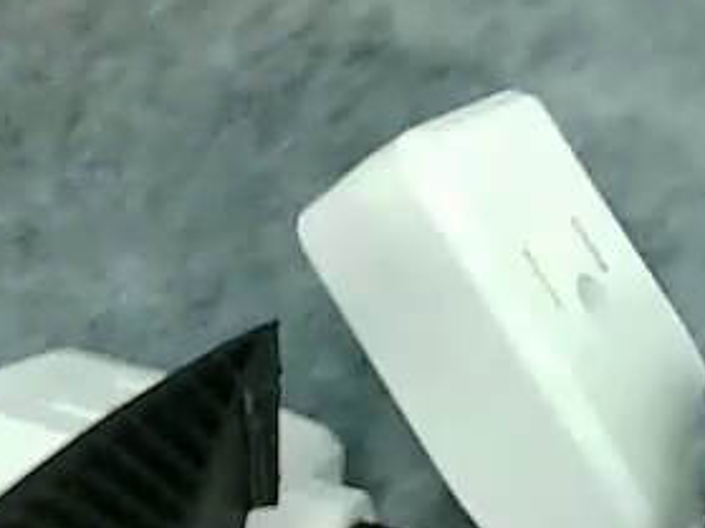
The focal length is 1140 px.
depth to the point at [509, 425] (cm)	11.0
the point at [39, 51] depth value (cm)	15.3
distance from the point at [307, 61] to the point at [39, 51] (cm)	3.9
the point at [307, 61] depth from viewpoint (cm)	14.0
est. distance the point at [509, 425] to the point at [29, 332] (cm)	7.8
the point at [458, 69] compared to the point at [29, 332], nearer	point at [458, 69]
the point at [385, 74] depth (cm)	13.7
